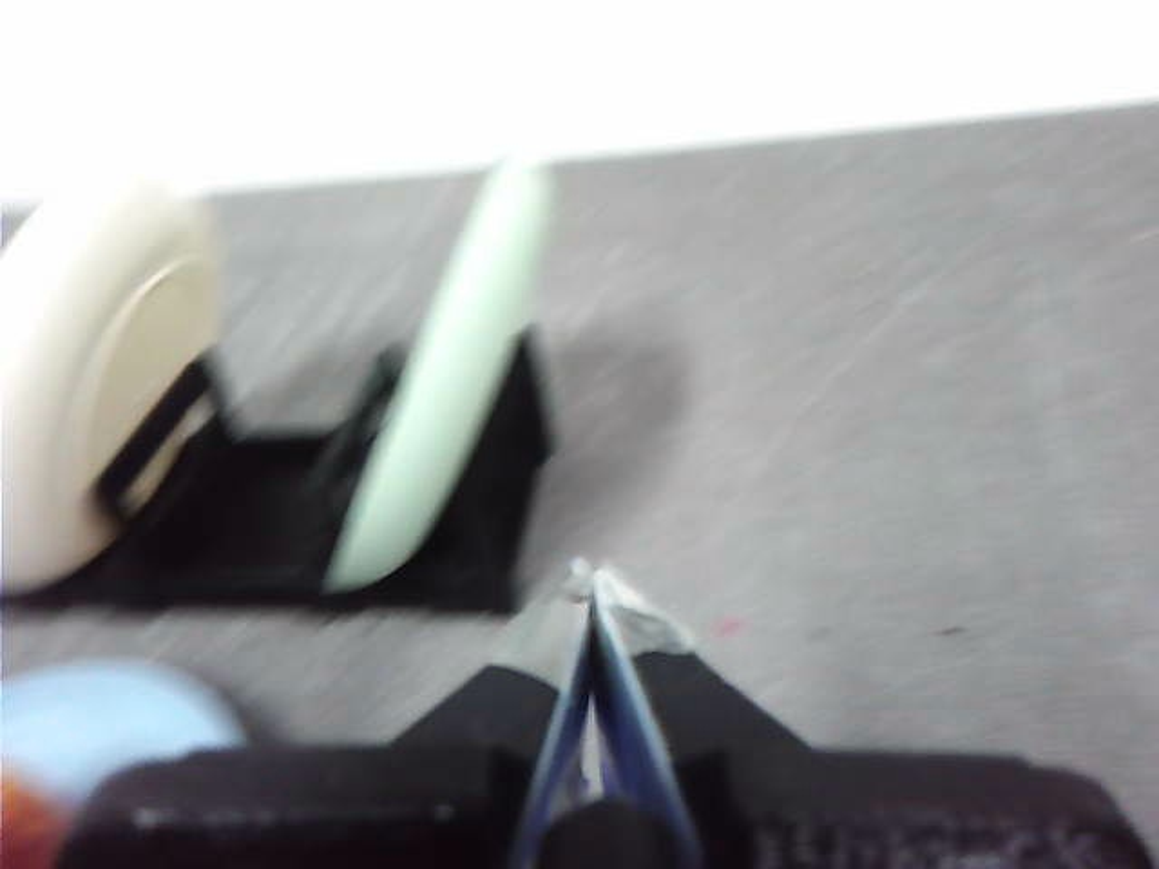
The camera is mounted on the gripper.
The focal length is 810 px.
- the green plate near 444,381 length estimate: 18 cm
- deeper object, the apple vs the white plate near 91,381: the white plate
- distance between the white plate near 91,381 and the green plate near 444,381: 16 cm
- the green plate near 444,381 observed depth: 26 cm
